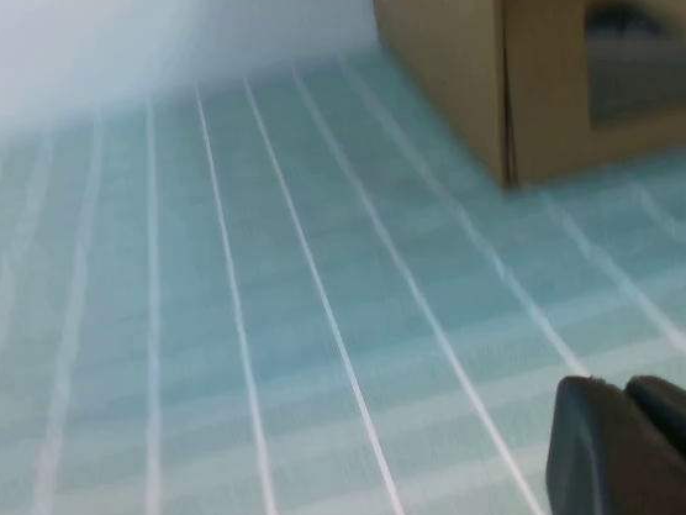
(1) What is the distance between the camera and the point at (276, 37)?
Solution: about 632 mm
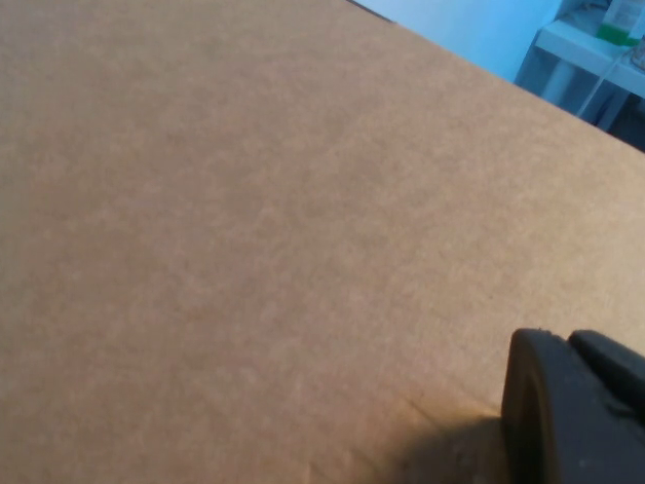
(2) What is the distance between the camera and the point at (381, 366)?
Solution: about 125 mm
